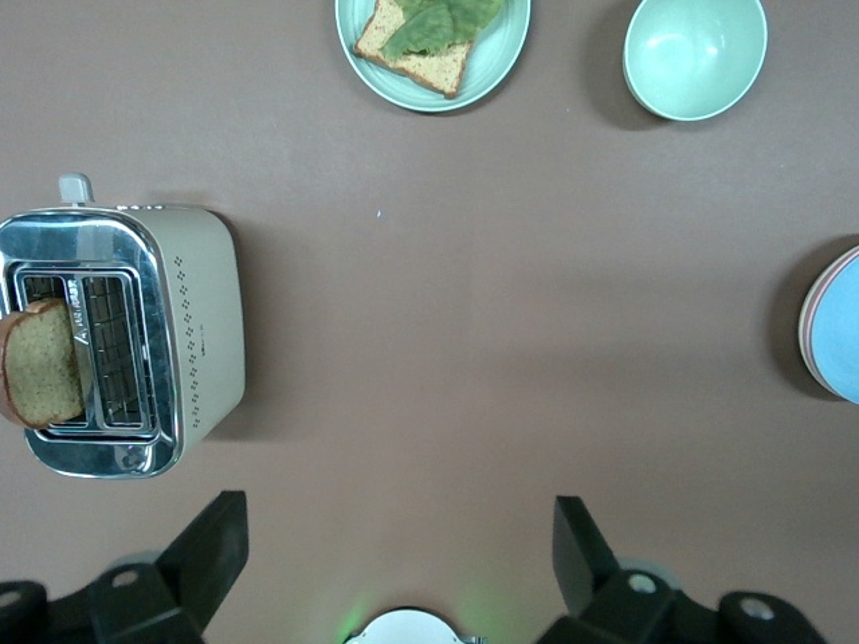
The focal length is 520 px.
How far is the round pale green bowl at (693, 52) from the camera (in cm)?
49.0
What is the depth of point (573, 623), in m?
0.087
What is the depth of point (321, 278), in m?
0.610
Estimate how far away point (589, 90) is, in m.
0.555
